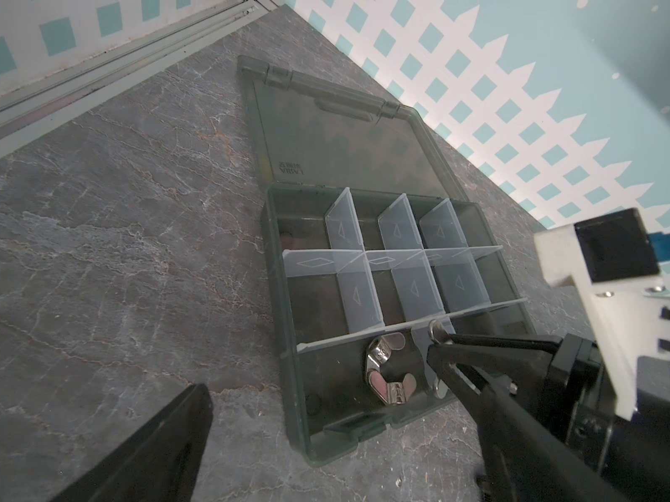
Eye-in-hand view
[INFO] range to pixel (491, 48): 43.8 cm
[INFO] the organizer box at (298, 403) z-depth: 18.7 cm
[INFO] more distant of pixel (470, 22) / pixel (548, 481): pixel (470, 22)
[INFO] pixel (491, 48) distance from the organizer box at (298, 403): 54.5 cm
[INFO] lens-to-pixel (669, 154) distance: 44.5 cm
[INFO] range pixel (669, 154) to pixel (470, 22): 38.7 cm
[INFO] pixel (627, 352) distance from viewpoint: 13.3 cm
